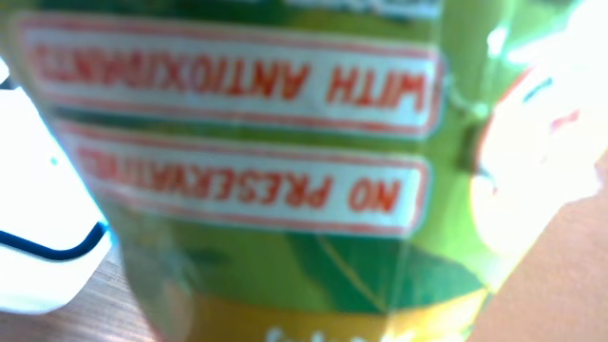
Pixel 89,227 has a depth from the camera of 0.163 meters.
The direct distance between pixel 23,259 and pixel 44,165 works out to 0.045 meters.
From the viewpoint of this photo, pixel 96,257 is 0.166 meters away.
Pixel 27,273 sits 0.145 meters from the camera.
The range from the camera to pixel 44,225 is 0.149 meters.
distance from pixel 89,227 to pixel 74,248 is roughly 0.012 meters
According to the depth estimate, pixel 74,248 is 0.157 meters from the camera.
